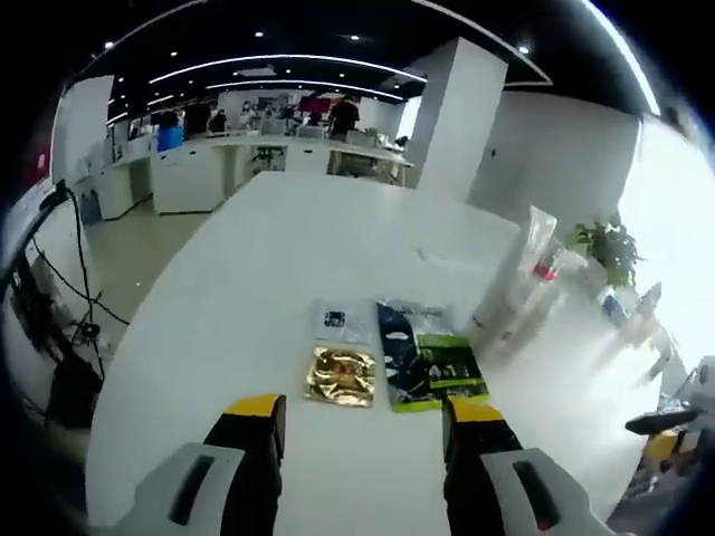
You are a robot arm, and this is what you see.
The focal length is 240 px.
Point column 384, row 103 farther than point column 381, row 462 by? Roughly is fine. about 4.3 meters
Taking depth into account, what's the distance between point column 266, row 190 and point column 254, row 137? Roughly is fine. about 2.5 meters
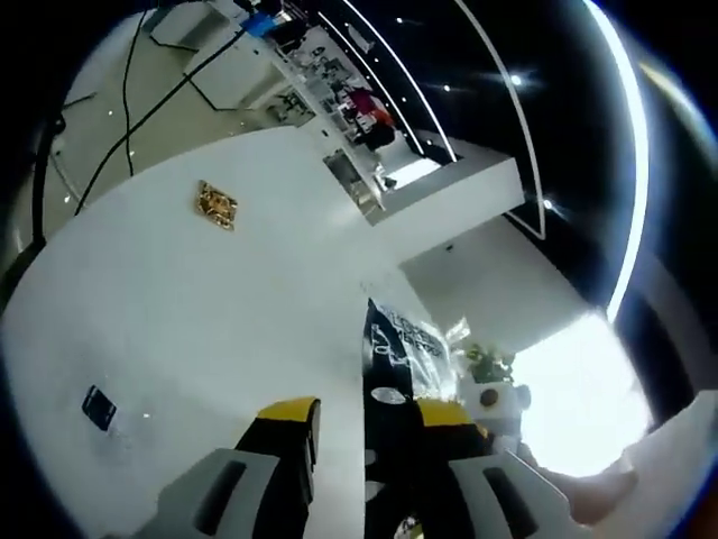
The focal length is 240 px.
Point column 559, row 389 farther than point column 256, row 188 by? Roughly is fine. about 1.4 meters
Taking depth into account, what's the distance between point column 444, row 131 and point column 435, row 185? Roughly is fine. about 2.5 meters
